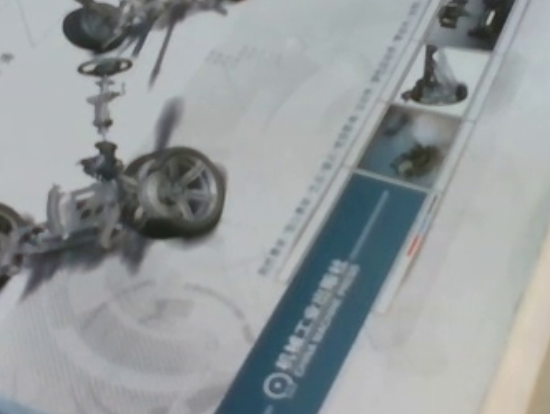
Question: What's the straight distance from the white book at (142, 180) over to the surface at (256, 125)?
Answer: roughly 35 mm

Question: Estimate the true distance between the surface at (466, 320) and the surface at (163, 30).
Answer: roughly 132 mm

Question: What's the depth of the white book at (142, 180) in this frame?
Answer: roughly 263 mm

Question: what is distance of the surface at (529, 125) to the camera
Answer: roughly 263 mm

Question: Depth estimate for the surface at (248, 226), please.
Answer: roughly 251 mm

